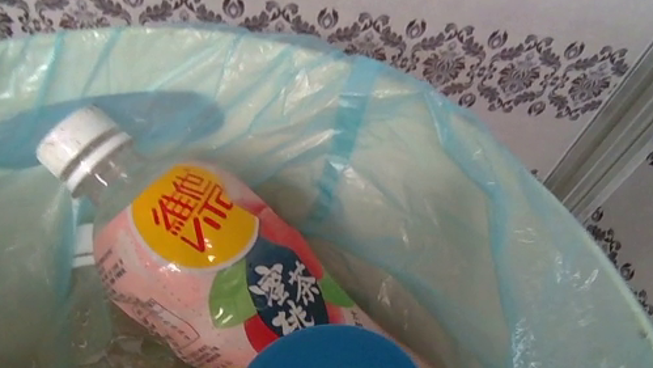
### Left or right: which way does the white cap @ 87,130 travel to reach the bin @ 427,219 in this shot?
right

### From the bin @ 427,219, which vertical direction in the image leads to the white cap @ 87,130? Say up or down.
up

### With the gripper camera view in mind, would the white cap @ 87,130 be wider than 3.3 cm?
No.

